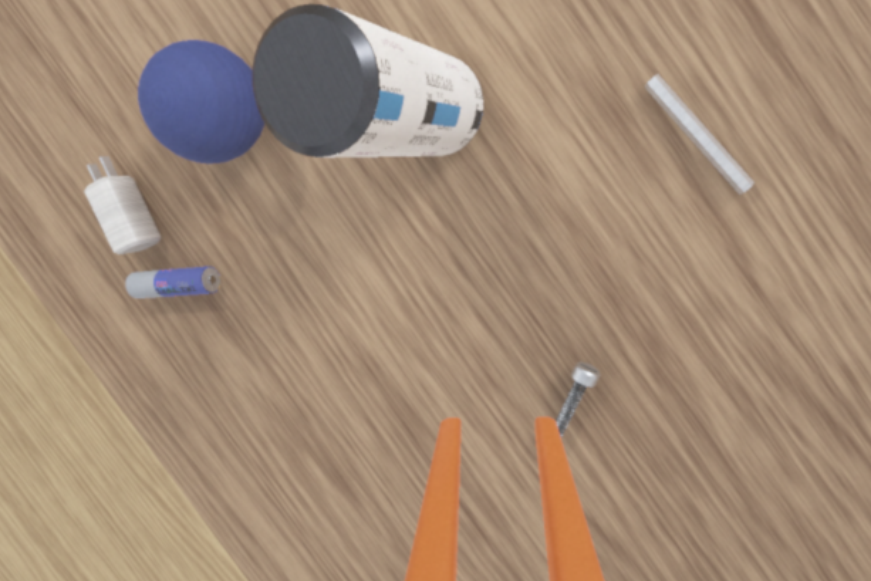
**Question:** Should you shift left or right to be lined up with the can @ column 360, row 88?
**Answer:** left

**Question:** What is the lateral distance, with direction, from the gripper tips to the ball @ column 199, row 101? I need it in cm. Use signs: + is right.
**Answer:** -15

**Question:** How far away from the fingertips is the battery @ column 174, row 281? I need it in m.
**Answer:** 0.34

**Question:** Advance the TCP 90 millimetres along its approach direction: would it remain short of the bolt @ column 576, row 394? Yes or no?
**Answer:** Yes

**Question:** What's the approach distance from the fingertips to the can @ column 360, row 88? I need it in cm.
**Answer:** 12

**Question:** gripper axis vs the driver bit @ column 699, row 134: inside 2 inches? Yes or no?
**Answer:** No

